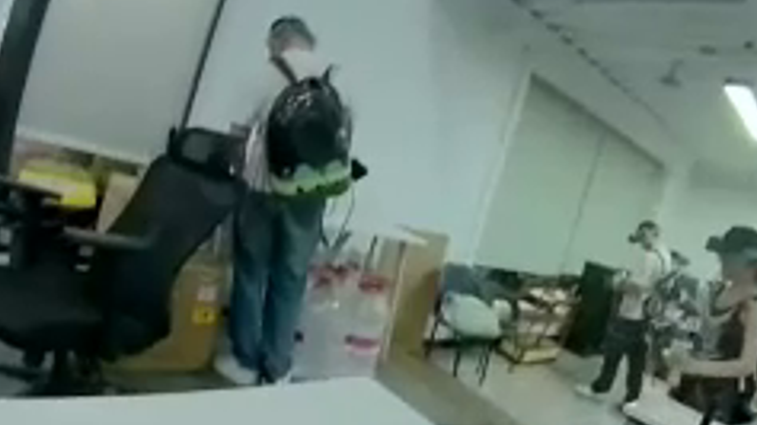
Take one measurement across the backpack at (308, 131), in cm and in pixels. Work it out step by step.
True span ≈ 44.0 cm
Edges: (308, 78), (308, 196)
Span in the image = 196 - 78 = 118 px
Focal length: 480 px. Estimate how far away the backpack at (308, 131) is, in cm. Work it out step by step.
Depth = focal length * true span / span in the image = 480 * 44.0 / 118 = 179.0 cm
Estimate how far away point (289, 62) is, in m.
1.859
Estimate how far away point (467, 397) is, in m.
2.939
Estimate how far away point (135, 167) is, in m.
2.426
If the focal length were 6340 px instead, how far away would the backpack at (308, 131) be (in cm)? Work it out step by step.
Depth = focal length * true span / span in the image = 6340 * 44.0 / 118 = 2364.1 cm
